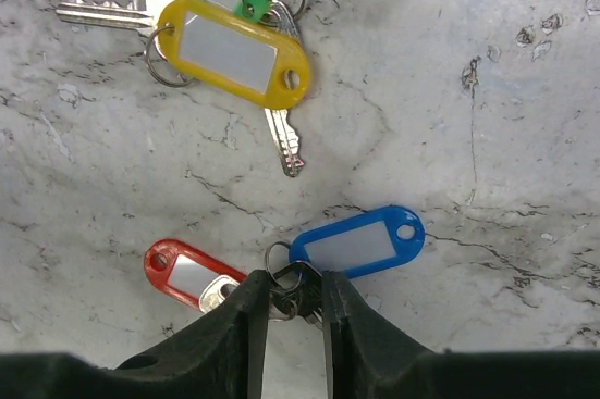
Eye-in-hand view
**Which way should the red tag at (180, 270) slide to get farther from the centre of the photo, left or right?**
Left.

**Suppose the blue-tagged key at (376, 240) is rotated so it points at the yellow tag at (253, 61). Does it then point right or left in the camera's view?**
Left.

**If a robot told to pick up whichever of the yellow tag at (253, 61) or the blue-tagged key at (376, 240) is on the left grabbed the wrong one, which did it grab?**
The blue-tagged key.

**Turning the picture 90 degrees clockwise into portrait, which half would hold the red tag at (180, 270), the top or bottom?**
Top.

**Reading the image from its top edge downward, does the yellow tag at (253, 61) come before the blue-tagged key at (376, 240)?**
Yes.

